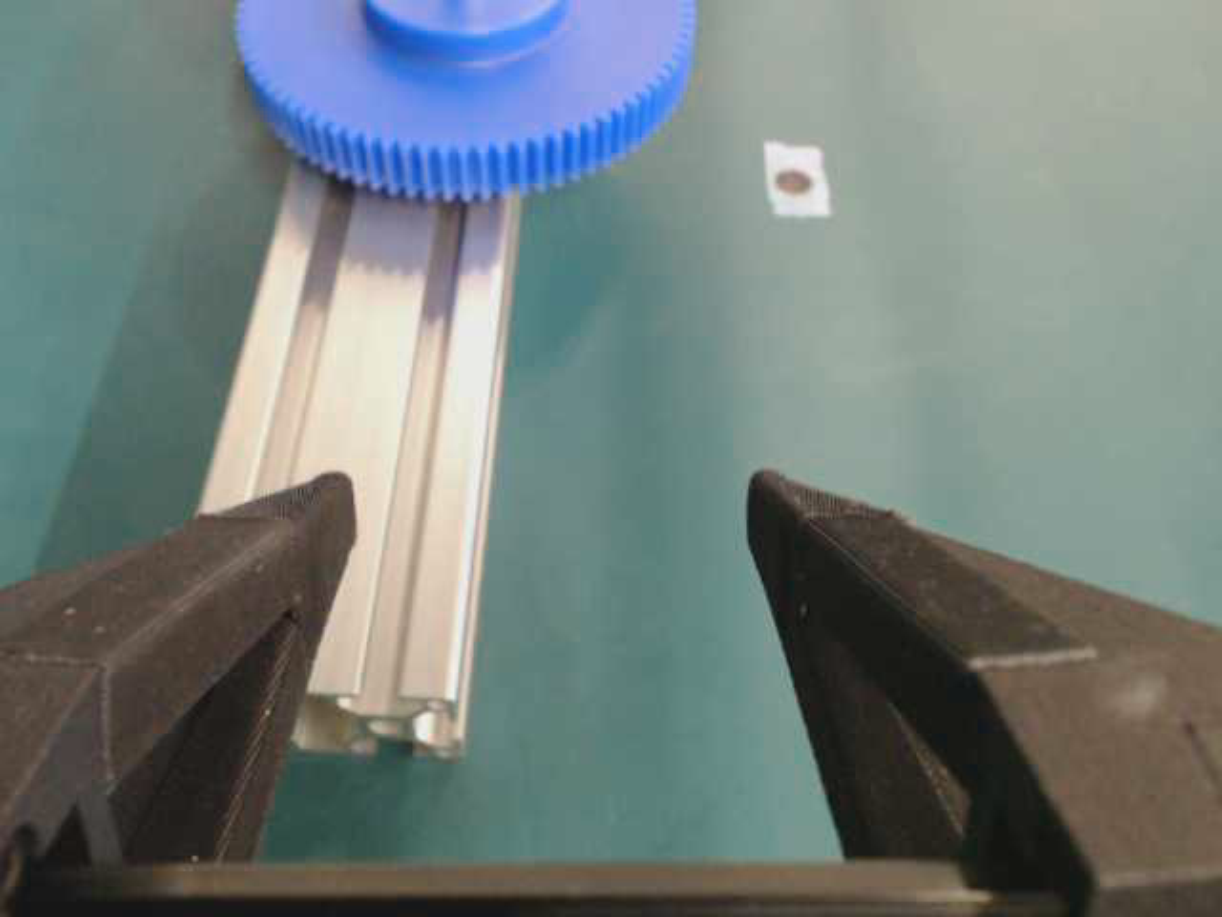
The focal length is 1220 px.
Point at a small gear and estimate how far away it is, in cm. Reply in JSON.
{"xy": [468, 79], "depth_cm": 30.5}
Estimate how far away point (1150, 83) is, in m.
0.399
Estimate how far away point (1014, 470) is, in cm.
30.4
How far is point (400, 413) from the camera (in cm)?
28.1
